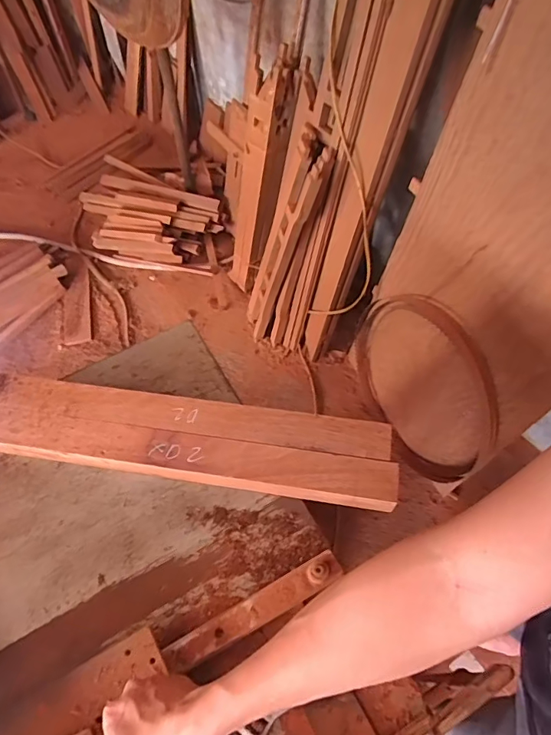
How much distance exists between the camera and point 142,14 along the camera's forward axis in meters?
1.342

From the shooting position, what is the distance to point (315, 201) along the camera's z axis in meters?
1.230

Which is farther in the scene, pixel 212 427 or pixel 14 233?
pixel 14 233

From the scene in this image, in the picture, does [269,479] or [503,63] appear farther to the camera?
[503,63]

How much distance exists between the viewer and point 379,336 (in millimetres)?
1456

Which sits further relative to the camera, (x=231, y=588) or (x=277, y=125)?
(x=277, y=125)

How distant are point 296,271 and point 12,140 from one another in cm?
179.8

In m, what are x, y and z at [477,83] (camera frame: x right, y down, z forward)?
(0.386, -0.541, 0.952)

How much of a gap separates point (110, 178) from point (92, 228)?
23.3 centimetres

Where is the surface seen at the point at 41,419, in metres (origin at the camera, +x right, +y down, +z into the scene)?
(-0.338, 0.078, 0.657)

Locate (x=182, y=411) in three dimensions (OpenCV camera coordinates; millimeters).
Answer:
(-134, 66, 661)

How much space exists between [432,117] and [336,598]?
1.284 meters

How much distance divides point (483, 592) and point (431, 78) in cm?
121.0

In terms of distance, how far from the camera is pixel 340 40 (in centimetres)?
109.4

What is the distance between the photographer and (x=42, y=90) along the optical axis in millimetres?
2316

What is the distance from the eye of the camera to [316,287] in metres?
1.482

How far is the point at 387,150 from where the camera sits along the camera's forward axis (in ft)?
3.732

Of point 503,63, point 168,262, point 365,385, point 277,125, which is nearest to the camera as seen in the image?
point 503,63

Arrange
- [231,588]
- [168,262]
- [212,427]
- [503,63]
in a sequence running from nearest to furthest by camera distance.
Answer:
[231,588], [212,427], [503,63], [168,262]

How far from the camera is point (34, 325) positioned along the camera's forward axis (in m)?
1.781

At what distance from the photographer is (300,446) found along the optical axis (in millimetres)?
633

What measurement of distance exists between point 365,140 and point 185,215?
88.3cm

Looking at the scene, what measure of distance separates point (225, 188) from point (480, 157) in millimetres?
1111
